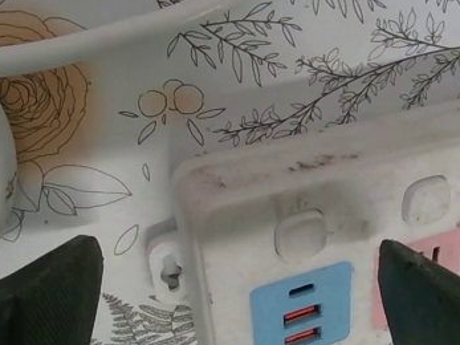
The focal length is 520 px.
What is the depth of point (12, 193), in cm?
14.2
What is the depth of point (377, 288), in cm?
17.0
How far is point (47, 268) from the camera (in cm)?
11.4
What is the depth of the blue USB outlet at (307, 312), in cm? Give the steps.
Actual span ≈ 3.3 cm
Edge pixels: (253, 328), (350, 300)
Span in pixels = √((350 - 253)² + (328 - 300)²) = 101 px
Distance from the camera = focal length × actual span / span in pixels = 520 × 3.3 / 101 = 17.0 cm
